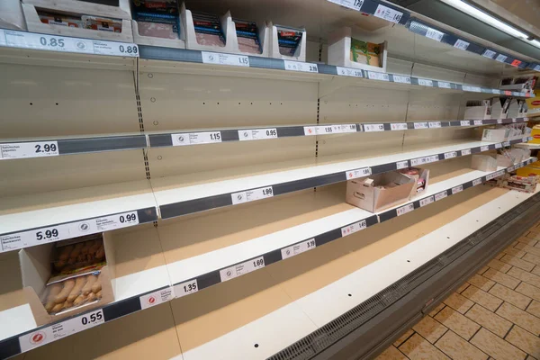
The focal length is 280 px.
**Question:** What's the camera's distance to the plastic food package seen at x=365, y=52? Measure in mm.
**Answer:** About 1386 mm from the camera.

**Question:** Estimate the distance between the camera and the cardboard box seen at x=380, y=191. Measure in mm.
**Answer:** About 1398 mm from the camera.

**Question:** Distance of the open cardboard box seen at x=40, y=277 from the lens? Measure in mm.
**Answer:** Somewhere near 793 mm.

